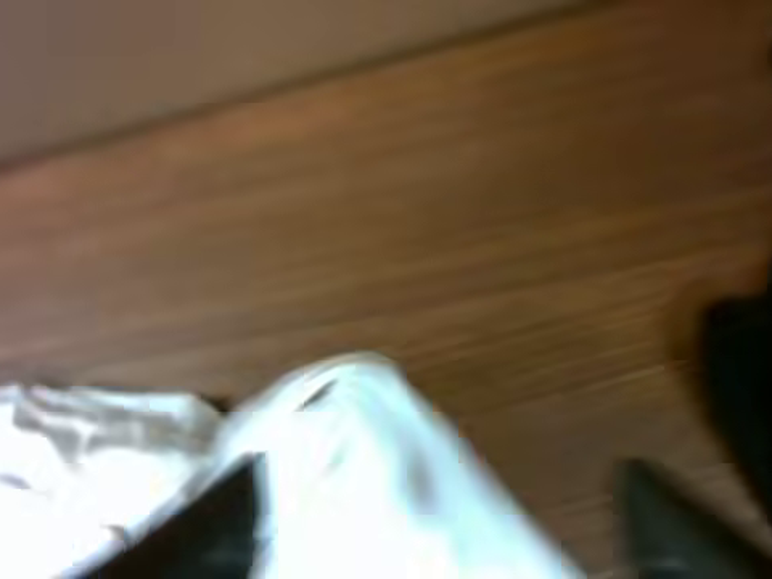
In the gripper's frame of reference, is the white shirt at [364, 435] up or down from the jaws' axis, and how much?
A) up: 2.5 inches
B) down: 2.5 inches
B
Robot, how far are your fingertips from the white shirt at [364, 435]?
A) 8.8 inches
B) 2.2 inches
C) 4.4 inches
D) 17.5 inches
C
